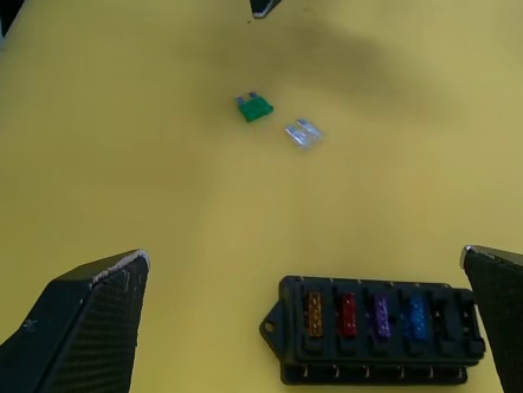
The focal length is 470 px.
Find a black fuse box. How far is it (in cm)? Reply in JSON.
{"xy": [334, 330], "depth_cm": 19.7}
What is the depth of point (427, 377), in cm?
20.9
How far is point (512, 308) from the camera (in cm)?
8.5
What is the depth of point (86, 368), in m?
0.069
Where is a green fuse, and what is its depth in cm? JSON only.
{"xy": [253, 105], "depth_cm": 26.6}
